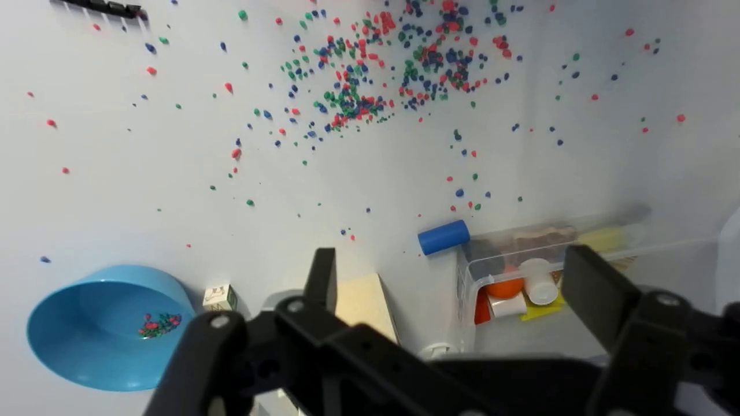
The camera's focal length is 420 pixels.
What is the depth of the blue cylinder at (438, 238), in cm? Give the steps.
Actual span ≈ 6.4 cm
Endpoints: (420, 245), (467, 229)
Apparent span = √((467 - 420)² + (245 - 229)²) = 50 px
Depth = focal length × actual span / apparent span = 420 × 6.4 / 50 = 53.8 cm
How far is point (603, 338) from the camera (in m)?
0.134
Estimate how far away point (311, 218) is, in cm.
51.8
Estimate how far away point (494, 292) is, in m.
0.587
